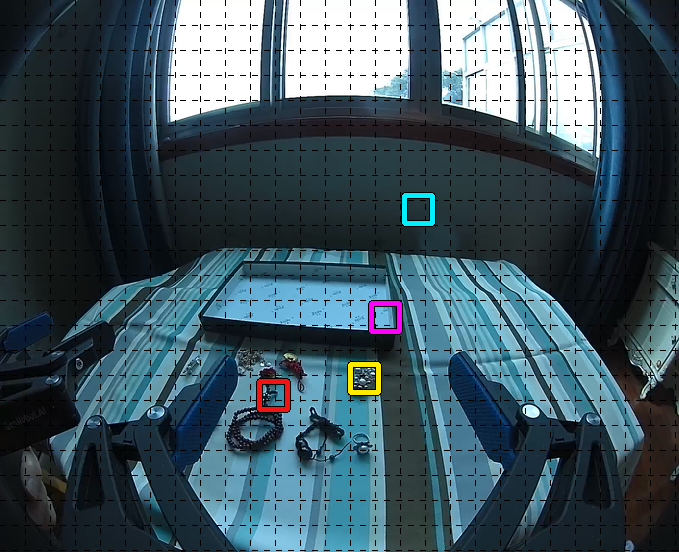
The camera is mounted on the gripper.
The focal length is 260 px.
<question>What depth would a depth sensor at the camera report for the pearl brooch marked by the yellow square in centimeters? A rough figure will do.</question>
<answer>33 centimeters</answer>
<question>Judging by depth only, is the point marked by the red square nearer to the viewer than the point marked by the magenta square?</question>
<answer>yes</answer>
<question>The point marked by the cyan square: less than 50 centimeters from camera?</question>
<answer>no</answer>
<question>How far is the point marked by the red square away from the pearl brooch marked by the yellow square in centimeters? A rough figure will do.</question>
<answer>12 centimeters</answer>
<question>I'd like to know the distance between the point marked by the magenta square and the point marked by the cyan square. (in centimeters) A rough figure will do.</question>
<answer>59 centimeters</answer>
